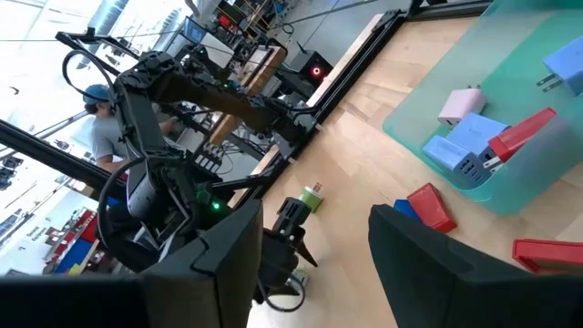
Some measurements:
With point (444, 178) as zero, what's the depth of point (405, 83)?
8.1 inches behind.
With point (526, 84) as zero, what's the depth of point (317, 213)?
7.6 inches behind.
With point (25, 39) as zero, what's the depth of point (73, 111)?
27.0 inches behind.
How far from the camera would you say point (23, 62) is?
The depth is 137.5 inches.
